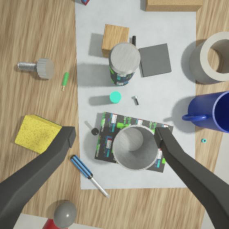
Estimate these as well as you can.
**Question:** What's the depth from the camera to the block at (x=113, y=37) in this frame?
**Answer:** 30 cm.

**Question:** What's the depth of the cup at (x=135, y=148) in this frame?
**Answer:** 34 cm.

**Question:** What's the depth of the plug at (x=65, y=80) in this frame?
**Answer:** 35 cm.

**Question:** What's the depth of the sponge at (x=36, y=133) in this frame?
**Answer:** 33 cm.

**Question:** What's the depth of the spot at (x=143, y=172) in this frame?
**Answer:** 37 cm.

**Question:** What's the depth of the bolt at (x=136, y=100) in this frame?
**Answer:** 36 cm.

